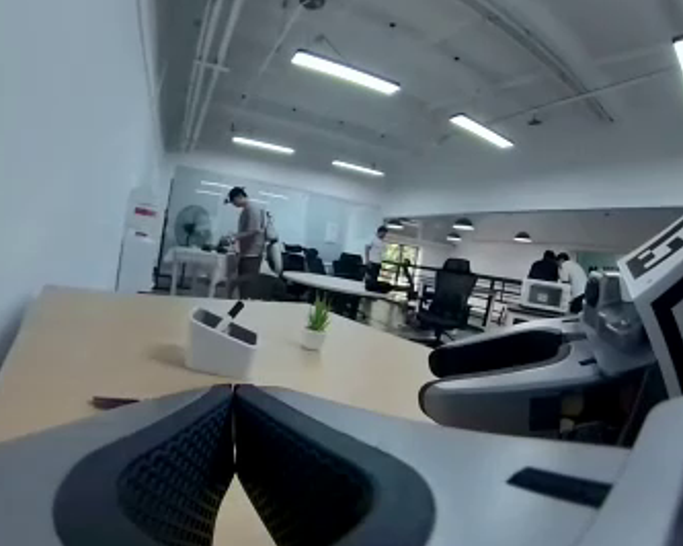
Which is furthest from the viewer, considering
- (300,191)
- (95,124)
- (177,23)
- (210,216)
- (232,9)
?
(300,191)

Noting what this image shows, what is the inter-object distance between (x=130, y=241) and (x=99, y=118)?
5.015ft

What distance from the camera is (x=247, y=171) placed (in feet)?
15.697

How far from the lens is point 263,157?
489.7 centimetres

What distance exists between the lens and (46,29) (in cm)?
36.0

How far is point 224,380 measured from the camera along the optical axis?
466 millimetres

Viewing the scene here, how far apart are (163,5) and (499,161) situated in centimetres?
542.3

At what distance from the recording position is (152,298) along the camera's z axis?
83.9cm

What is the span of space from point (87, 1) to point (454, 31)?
3866 mm

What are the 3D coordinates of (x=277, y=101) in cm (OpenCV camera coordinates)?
(-98.6, -305.5, 494.9)

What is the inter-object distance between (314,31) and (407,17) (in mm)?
1122

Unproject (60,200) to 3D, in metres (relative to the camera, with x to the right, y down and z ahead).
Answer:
(-0.910, -0.226, 0.719)

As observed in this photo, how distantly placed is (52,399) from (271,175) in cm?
508.9

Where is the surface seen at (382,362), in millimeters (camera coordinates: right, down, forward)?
(101, 210, 762)

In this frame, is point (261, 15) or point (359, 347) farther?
point (261, 15)

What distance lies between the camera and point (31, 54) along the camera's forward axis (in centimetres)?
34.2

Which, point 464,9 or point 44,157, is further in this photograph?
point 464,9

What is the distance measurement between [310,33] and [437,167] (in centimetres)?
326.2

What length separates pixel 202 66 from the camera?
2.649 m

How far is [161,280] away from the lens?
413.3cm

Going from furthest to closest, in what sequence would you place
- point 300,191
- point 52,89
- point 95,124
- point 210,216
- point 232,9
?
point 300,191 → point 210,216 → point 232,9 → point 95,124 → point 52,89

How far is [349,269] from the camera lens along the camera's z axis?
15.939ft

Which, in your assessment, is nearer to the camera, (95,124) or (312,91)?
(95,124)
